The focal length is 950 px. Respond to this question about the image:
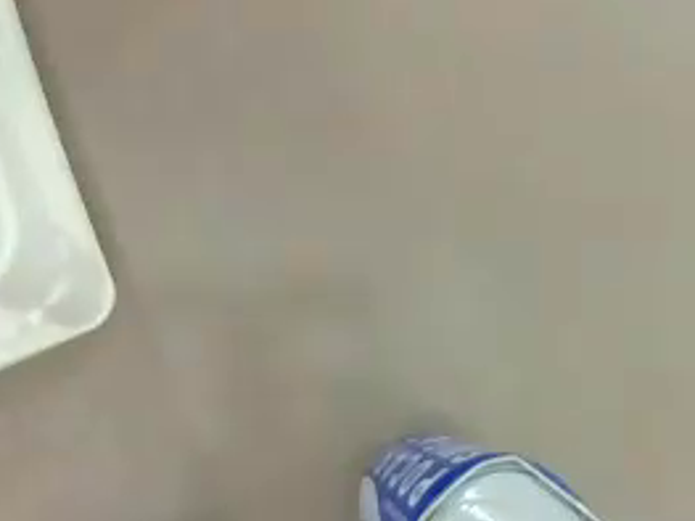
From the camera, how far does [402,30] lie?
1.271ft

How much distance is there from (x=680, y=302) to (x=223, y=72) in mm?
210

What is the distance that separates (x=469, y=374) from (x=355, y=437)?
5.2 centimetres

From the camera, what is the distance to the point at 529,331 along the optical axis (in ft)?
1.24

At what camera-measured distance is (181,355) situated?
1.200ft

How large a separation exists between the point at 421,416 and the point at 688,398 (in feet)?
0.38

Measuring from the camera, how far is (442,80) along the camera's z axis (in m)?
0.39

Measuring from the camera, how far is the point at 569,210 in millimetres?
385

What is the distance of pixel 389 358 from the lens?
371mm

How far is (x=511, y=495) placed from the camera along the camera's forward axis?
25.2cm

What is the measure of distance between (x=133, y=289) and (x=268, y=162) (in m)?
0.07

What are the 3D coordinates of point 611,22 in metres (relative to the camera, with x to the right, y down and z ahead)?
(0.112, -0.106, 0.397)

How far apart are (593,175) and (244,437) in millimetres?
178

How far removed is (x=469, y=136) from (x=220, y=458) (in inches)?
6.39

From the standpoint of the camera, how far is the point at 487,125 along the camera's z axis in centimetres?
38.7

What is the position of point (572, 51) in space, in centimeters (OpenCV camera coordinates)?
(9.3, -9.1, 39.4)

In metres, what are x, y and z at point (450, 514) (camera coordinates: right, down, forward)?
(0.027, 0.067, 0.247)

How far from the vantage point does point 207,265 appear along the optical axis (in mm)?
370
